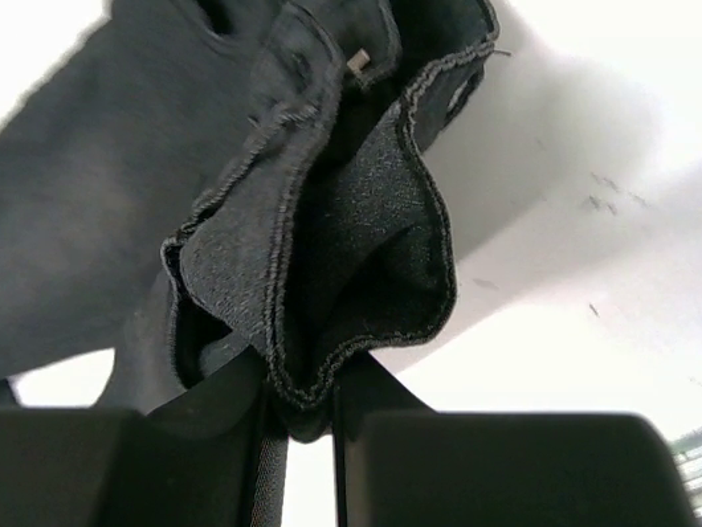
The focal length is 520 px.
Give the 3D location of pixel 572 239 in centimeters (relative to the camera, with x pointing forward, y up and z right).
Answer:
(25.6, 1.2, 10.8)

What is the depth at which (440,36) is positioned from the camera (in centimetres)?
23.0

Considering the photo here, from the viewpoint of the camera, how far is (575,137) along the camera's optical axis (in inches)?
9.36

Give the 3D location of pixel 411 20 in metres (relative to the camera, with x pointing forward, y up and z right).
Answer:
(0.232, 0.109, 0.027)

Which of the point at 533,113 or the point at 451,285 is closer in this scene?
the point at 451,285

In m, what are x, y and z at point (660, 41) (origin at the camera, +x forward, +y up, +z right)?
(0.212, 0.091, 0.126)

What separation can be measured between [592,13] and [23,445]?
25.1 cm

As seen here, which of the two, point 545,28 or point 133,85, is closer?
point 545,28

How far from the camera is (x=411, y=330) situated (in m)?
0.124

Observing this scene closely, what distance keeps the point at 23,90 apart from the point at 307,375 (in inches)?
14.20

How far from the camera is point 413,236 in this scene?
133 millimetres

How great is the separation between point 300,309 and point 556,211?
0.559 ft

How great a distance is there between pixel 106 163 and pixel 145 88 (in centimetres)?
6.6

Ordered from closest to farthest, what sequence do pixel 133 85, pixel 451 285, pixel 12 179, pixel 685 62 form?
pixel 451 285 < pixel 685 62 < pixel 133 85 < pixel 12 179

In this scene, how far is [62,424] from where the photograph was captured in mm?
33

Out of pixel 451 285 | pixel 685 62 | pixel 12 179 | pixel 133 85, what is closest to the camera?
pixel 451 285

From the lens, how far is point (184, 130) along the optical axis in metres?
0.313

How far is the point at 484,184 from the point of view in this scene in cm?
26.1

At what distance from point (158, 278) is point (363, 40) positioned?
0.227m

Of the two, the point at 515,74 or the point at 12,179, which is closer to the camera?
the point at 515,74

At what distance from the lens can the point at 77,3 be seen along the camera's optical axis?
1.012 feet

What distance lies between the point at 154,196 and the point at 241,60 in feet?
0.381

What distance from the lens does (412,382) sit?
32.4 centimetres
